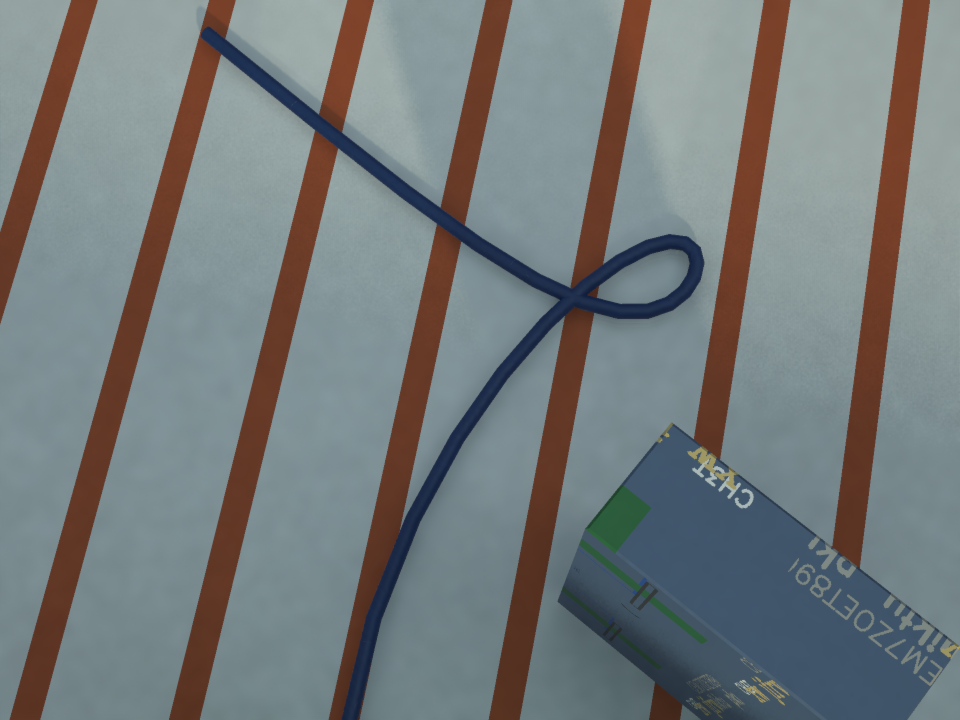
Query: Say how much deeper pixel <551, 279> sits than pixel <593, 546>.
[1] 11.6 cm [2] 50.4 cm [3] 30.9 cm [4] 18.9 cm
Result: 4
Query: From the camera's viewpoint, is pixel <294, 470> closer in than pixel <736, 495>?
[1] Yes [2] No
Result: 2
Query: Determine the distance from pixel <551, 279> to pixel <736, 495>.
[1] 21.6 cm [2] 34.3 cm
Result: 1
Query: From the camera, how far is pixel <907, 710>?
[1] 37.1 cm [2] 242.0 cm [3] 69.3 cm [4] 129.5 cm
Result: 1
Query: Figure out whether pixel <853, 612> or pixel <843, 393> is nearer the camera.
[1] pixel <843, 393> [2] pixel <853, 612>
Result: 2
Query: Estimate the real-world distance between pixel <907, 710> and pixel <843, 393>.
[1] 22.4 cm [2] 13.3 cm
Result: 1
